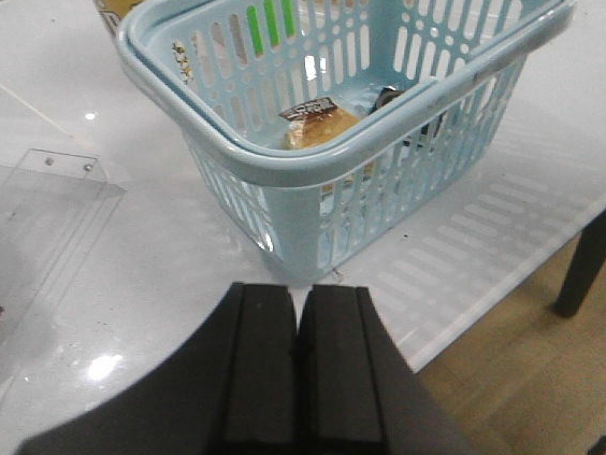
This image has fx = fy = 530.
Taking depth into account, the surface at (423, 432) and the surface at (465, 161) are 46.2cm apart.
The range from the camera to the surface at (423, 432) is 7.3cm.
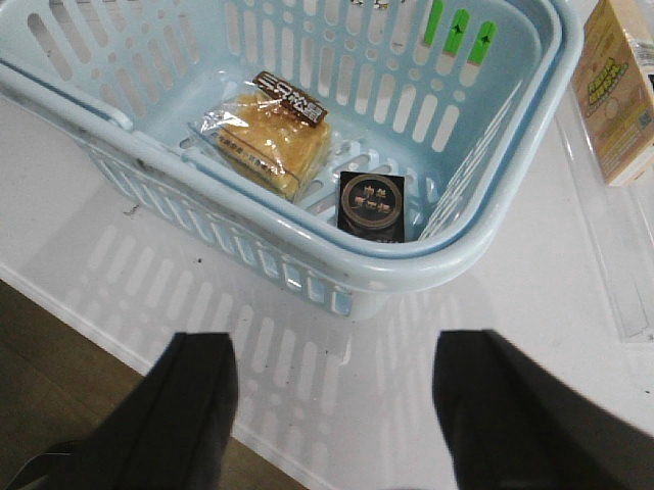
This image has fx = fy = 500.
Taking depth into account, the surface at (346, 476) and the surface at (211, 44) are 38.0cm apart.
The range from the camera to the surface at (328, 320) is 39.7cm.
